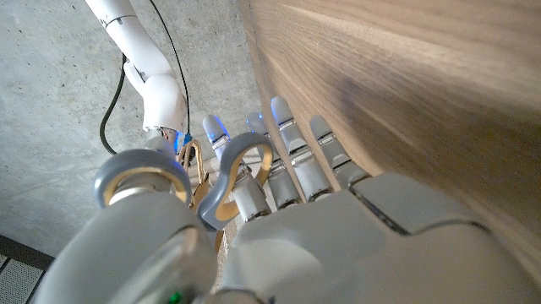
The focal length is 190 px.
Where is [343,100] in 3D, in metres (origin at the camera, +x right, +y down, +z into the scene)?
(0.082, -0.056, 0.200)

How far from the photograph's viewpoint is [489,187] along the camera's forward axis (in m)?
0.094

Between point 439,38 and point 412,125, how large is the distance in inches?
1.89

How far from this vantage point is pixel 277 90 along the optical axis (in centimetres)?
49.3

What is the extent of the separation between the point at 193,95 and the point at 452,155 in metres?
0.887

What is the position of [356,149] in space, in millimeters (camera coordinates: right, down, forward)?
(97, -7, 203)

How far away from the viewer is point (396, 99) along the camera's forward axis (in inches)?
5.25

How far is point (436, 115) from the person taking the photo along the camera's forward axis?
10.9cm

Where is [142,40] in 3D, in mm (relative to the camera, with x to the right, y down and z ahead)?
(-248, -215, 378)

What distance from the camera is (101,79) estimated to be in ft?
2.397

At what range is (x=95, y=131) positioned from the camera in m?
0.833

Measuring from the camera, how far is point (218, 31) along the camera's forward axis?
2.389 ft

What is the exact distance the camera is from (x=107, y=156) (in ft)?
2.997

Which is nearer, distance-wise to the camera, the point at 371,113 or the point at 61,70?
the point at 371,113

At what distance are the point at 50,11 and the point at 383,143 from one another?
0.981m

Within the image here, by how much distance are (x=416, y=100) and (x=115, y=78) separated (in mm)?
958

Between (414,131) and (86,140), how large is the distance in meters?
1.161

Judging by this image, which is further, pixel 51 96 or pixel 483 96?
pixel 51 96

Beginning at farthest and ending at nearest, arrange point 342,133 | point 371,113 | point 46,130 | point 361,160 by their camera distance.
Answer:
point 46,130
point 342,133
point 361,160
point 371,113

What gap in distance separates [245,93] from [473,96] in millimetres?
863

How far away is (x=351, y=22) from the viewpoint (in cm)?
15.6

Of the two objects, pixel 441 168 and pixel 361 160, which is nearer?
pixel 441 168

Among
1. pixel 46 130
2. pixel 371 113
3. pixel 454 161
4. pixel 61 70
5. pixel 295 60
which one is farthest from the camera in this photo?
pixel 46 130
